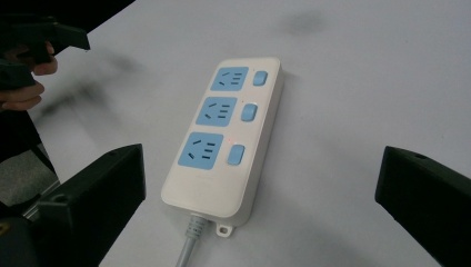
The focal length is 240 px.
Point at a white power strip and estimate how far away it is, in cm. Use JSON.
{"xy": [211, 183], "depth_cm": 18.7}
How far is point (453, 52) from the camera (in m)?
0.22
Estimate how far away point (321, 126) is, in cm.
21.9
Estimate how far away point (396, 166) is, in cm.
8.5
